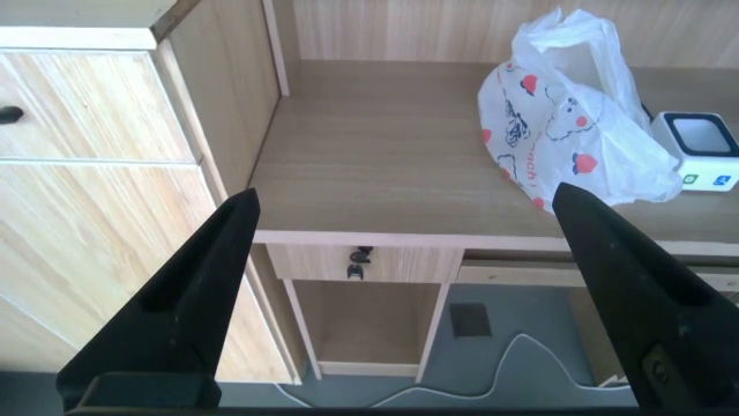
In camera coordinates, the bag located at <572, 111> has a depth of 0.42 m.
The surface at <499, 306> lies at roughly 1.11 m from the camera.
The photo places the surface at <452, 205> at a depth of 0.52 m.
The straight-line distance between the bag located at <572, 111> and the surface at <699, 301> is 0.40 m.
